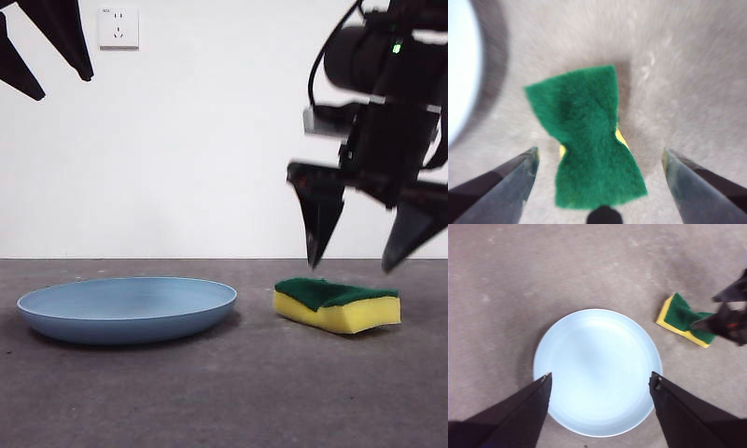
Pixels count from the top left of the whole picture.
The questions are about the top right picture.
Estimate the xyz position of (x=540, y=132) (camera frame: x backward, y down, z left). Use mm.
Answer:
(-188, 19, 54)

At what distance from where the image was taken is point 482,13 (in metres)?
0.189

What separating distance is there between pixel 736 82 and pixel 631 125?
93 millimetres

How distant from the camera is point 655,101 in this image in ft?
0.592

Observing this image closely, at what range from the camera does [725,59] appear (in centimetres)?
17.6

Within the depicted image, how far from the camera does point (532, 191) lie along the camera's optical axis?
0.623 ft

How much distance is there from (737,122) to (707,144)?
0.101 feet

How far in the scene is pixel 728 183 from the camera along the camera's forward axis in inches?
3.49

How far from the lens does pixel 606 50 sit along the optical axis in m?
0.182

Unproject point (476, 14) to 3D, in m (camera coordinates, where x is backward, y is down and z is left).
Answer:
(-0.189, -0.087, 0.112)

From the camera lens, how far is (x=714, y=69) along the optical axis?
0.176m

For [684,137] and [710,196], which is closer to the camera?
[710,196]

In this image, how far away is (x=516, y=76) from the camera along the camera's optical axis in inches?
7.43

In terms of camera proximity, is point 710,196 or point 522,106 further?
point 522,106

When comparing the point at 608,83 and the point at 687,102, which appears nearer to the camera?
the point at 608,83

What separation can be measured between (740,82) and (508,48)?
200 mm

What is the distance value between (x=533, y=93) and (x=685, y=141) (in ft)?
0.423
